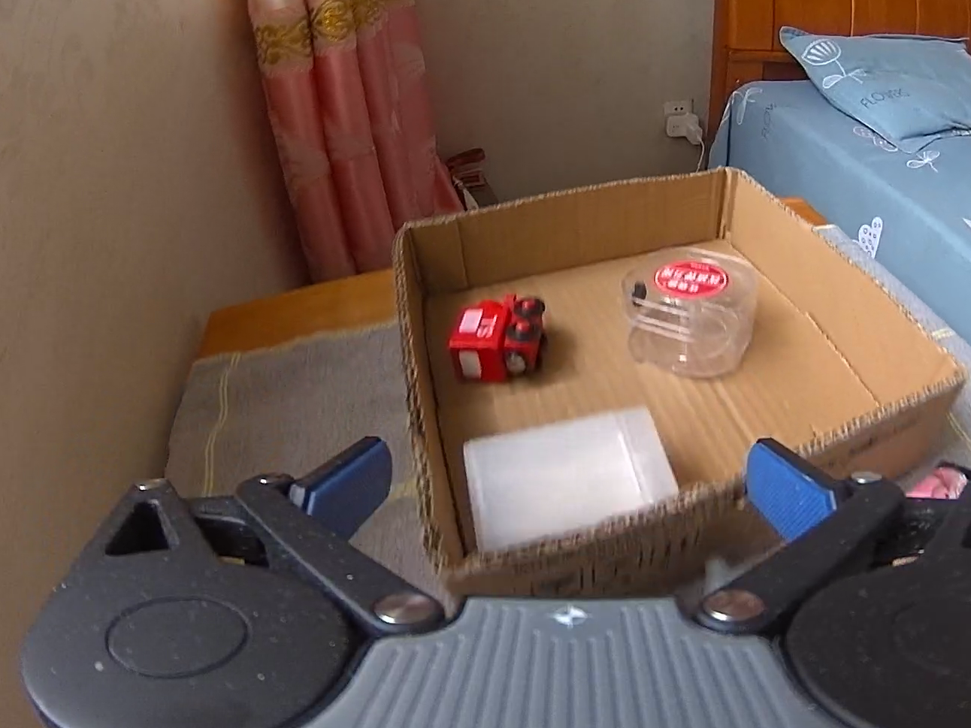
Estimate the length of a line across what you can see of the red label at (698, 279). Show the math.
Real span ≈ 4.3 cm
Edge pixels: (654, 279), (728, 279)
Span in pixels = 728 − 654 = 74 px
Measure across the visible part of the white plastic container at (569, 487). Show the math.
Real span ≈ 8.3 cm
Edge pixels: (469, 499), (667, 458)
Span in pixels = √((667 − 469)² + (499 − 458)²) = 202 px
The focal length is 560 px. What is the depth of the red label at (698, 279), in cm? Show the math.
Depth = focal length × real span / span in pixels = 560 × 4.3 / 74 = 32.5 cm
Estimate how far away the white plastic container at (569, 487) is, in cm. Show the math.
Depth = focal length × real span / span in pixels = 560 × 8.3 / 202 = 23.0 cm
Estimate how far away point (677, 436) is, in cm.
28.5
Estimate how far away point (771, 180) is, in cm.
112.3
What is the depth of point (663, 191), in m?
0.402
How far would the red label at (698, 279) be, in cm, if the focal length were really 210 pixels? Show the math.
Depth = focal length × real span / span in pixels = 210 × 4.3 / 74 = 12.2 cm
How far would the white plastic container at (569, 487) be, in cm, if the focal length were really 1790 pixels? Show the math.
Depth = focal length × real span / span in pixels = 1790 × 8.3 / 202 = 73.5 cm
